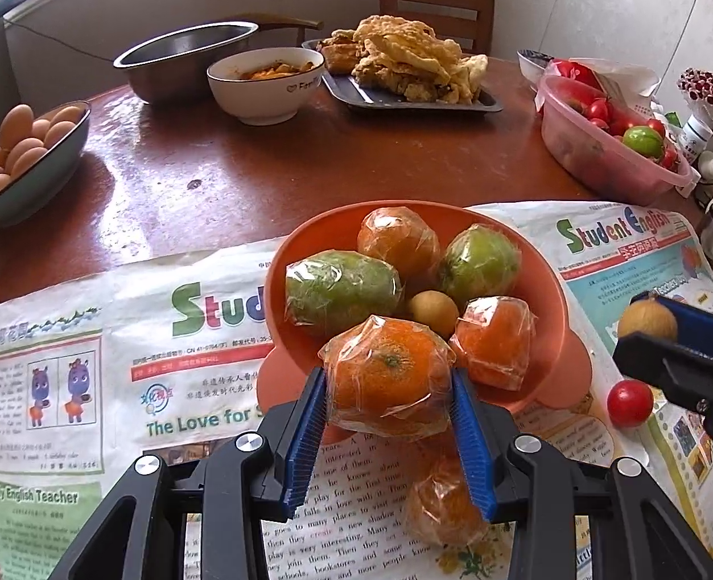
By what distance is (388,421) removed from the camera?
0.099m

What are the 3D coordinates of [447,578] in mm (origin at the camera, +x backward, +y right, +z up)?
(-108, 36, -123)

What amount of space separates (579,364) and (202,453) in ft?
0.604

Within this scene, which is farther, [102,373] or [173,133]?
[173,133]

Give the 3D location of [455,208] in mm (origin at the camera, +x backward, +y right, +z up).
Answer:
(-204, 60, 50)

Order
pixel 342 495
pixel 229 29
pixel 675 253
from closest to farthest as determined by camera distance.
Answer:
pixel 342 495, pixel 675 253, pixel 229 29

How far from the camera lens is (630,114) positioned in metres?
0.315

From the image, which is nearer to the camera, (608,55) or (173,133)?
(173,133)

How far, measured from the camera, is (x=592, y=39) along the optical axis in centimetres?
59.2

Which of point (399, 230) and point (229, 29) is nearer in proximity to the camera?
point (399, 230)

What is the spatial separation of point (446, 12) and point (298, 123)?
97.7cm

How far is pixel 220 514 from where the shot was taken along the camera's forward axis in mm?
54

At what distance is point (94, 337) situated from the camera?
15.8 cm

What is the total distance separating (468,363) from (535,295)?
72mm

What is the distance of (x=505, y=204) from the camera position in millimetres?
250

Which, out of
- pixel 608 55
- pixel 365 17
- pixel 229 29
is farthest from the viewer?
pixel 365 17

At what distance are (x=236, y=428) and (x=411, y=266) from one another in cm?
11.4

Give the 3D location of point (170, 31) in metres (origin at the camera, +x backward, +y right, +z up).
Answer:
(-0.712, -0.565, 0.751)

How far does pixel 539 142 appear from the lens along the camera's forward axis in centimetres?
33.9

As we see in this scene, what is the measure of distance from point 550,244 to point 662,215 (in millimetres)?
192

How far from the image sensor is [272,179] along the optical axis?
0.253 m

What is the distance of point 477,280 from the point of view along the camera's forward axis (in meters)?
0.162

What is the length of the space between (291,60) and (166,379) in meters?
0.332
